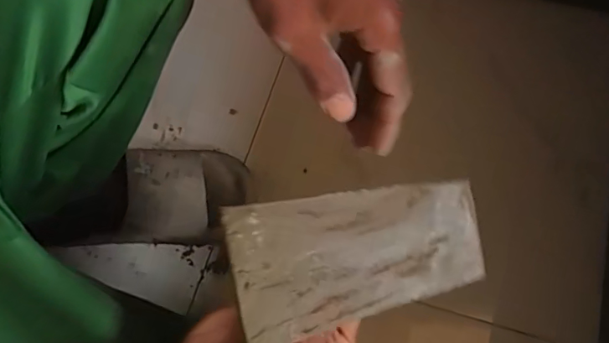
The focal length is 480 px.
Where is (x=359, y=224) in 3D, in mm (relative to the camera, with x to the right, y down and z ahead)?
(32, 31, 281)

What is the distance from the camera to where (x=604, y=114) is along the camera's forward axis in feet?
2.028

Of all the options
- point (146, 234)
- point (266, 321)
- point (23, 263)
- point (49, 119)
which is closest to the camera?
point (266, 321)

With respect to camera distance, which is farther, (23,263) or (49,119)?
(23,263)

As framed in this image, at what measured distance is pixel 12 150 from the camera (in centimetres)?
34.3

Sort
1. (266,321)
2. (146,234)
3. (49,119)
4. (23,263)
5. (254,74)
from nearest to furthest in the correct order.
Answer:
(266,321), (49,119), (23,263), (146,234), (254,74)

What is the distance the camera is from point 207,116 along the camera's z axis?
2.250ft

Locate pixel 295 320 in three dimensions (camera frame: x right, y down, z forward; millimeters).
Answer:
(-5, 81, 268)

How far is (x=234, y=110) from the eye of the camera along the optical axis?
0.681m

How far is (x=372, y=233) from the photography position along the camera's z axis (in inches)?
11.12

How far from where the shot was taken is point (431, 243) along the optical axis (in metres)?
0.291

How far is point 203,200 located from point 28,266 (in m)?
0.223

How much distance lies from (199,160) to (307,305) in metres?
0.375

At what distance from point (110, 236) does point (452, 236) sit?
0.436 m

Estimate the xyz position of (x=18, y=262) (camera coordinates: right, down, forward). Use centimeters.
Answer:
(-21.6, 6.9, 38.3)

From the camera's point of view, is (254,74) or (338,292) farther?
(254,74)

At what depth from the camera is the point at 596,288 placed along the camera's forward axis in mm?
596

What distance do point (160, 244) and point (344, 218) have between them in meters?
0.389

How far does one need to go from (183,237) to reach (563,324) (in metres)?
0.473

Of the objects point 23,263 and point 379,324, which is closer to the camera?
point 23,263

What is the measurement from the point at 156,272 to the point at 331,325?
0.379 m

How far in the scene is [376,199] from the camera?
0.284 metres

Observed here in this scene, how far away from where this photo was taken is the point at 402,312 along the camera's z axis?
619 millimetres
